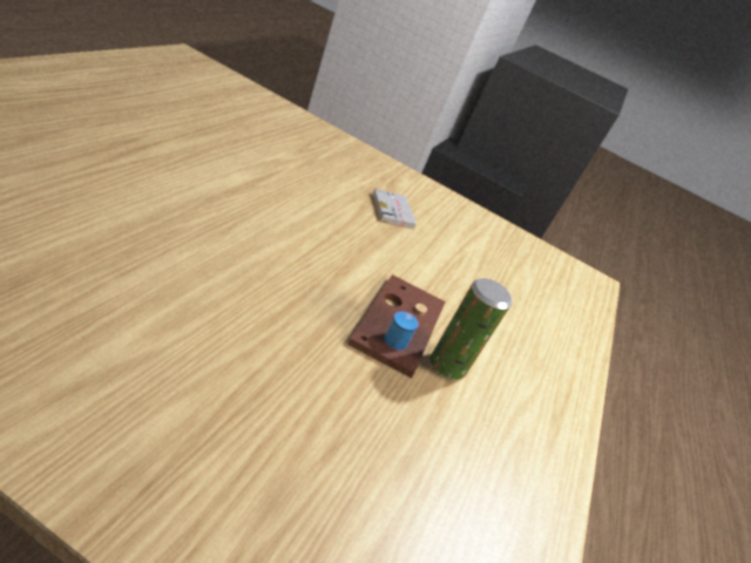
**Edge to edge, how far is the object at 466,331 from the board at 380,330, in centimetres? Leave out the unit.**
1.0

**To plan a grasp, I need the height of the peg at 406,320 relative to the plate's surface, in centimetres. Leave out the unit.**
3.7

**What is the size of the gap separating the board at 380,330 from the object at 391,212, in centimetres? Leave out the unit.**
16.5

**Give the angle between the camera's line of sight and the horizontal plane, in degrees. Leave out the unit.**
34

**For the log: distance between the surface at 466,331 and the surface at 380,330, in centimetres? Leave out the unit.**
11.7

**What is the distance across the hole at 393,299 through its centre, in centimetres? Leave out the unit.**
2.8

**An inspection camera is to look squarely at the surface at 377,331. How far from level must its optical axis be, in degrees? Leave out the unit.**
90

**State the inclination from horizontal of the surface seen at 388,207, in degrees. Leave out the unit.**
0

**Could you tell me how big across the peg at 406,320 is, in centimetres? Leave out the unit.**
3.2

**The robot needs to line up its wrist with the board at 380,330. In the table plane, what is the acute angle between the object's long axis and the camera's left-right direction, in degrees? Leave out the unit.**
70

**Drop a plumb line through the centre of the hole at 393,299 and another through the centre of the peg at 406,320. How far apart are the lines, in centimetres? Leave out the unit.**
8.5

